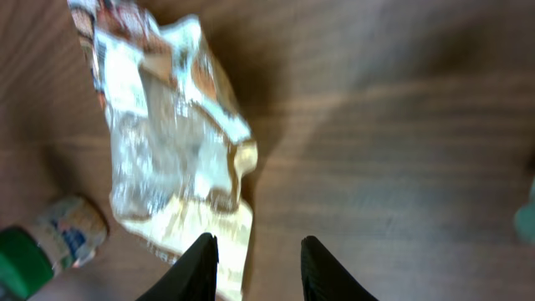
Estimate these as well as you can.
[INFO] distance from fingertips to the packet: 9 centimetres
